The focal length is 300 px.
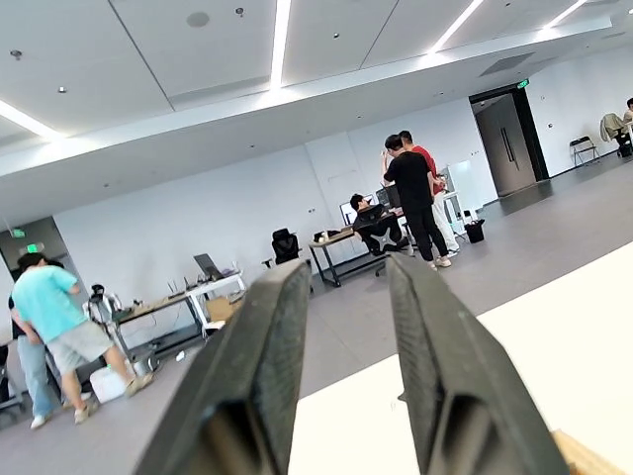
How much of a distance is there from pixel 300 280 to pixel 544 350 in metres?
0.427

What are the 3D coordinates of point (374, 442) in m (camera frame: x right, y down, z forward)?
(0.047, 0.211, 0.335)

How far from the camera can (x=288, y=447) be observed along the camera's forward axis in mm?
73

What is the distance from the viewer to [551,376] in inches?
13.41

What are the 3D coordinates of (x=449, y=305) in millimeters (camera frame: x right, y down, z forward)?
(26, 11, 65)

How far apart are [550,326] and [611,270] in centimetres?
18.9

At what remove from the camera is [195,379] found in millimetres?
59

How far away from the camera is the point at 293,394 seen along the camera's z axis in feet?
0.249

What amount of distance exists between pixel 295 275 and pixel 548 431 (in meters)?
0.060

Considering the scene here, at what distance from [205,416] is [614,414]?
1.220 feet

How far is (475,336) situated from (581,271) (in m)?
0.640

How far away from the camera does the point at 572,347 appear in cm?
37.1

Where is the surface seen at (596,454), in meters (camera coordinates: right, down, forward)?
(0.212, 0.162, 0.234)

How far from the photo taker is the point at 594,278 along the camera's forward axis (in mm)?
499

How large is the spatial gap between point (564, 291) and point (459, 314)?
0.568m

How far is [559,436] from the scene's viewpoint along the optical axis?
10.23 inches

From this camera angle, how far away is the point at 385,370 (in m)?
0.466

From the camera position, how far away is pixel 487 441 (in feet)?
0.160
